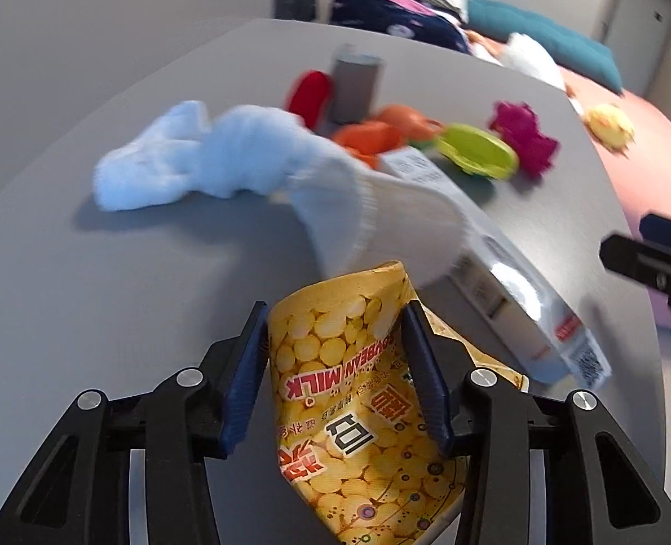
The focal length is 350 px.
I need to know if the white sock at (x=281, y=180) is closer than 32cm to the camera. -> yes
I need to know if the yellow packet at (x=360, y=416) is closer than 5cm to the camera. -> no
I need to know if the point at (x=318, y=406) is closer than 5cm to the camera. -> no
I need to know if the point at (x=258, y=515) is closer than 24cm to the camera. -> yes
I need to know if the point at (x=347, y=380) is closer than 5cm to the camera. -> no
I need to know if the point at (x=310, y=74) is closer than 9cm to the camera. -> no
